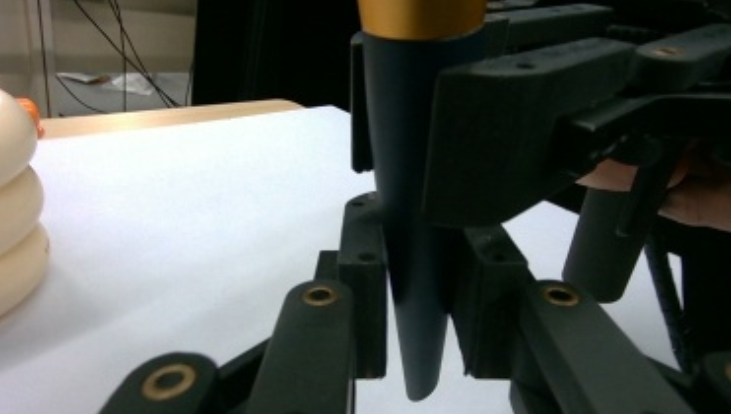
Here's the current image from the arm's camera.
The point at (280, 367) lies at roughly 0.057 m from the camera.
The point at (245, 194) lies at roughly 0.373 m from the camera.
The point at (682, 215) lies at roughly 0.143 m from the camera.
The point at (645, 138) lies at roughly 0.078 m from the camera.
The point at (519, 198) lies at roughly 0.068 m from the camera.
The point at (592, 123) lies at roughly 0.066 m from the camera.
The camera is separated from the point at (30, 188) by 0.204 m.
